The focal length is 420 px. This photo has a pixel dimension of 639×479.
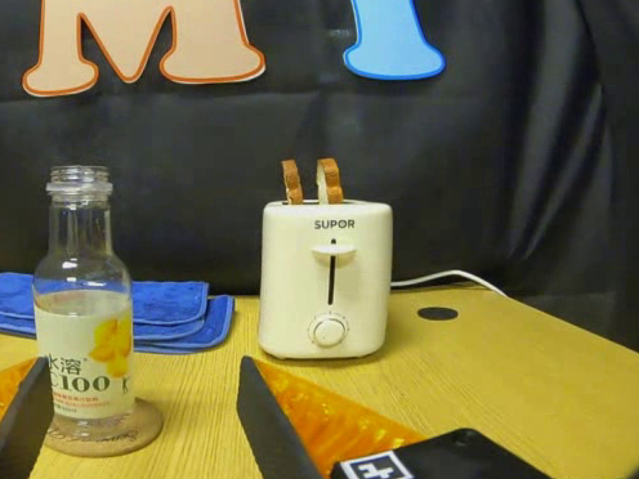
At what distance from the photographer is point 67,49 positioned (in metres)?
0.467

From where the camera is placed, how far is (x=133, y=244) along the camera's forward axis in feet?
1.833

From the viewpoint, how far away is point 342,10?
0.539 metres

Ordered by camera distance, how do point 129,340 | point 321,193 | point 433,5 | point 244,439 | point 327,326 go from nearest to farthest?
point 129,340 < point 244,439 < point 327,326 < point 321,193 < point 433,5

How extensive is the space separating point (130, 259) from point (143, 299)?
0.133 meters

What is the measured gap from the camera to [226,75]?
527 mm

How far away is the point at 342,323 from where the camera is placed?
371mm

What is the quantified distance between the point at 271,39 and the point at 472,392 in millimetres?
551

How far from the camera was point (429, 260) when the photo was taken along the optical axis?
0.649 metres

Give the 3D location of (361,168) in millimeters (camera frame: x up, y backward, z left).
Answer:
(112, -589, -64)

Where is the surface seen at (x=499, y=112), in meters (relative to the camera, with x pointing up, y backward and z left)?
(0.209, -0.607, -0.317)

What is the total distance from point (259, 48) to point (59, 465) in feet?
1.937

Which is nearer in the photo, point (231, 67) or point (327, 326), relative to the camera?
point (327, 326)

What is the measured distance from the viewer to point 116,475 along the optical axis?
186 millimetres

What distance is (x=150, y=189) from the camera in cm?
54.3

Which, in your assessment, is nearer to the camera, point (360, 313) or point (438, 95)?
point (360, 313)

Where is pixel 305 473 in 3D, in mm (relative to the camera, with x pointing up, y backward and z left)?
(-66, -89, -4)

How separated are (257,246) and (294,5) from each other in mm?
411

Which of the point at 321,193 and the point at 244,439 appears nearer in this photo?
the point at 244,439

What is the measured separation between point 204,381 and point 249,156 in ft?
1.162

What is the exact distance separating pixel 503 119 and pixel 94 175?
0.626 m

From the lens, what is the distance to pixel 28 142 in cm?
49.0

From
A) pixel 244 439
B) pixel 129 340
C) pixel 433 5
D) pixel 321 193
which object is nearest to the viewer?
pixel 129 340
